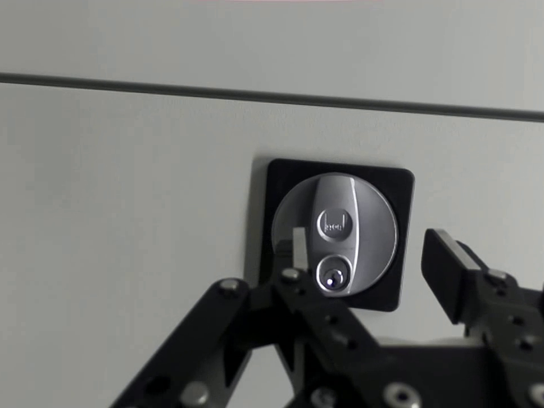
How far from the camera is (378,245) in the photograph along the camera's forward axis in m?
0.224

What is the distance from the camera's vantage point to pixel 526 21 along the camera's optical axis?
0.214 m

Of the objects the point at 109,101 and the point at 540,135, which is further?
the point at 109,101

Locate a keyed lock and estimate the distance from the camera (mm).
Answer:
(335, 226), 219 mm

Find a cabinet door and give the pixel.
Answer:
(105, 215)

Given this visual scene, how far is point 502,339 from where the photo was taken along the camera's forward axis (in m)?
0.084

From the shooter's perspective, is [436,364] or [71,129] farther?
[71,129]

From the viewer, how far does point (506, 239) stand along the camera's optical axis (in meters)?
0.224

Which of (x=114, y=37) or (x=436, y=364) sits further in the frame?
(x=114, y=37)

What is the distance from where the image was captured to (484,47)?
0.218 m

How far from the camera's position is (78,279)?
10.16 inches

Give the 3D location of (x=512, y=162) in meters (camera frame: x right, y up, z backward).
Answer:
(0.140, 0.024, -0.219)

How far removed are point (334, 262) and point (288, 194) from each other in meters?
0.048

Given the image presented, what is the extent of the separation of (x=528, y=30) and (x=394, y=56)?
0.250 ft

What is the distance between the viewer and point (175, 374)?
0.276 ft

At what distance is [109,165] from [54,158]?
0.120 ft

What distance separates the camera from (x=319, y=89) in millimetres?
233

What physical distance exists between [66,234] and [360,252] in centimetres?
18.7

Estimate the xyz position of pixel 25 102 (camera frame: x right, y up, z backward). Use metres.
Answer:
(-0.155, 0.064, -0.253)
